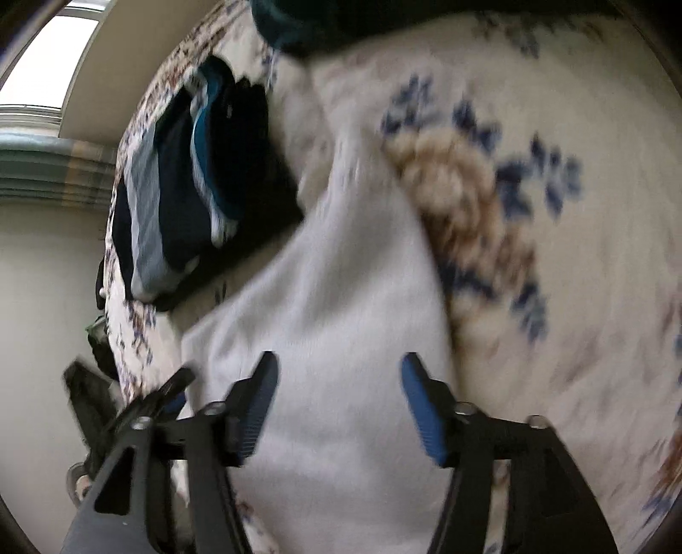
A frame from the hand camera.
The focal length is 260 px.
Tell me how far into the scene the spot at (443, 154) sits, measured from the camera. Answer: It's roughly 6.6in from the lens.
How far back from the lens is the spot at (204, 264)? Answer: The camera is 10.5in from the spot at (204, 264).
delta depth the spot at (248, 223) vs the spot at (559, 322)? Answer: Depth difference is 3.7in.
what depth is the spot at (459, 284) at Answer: Looks like 6.7in.
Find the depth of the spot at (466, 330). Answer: The camera is 6.6in from the spot at (466, 330).
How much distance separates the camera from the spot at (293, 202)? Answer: It's 9.1in away.
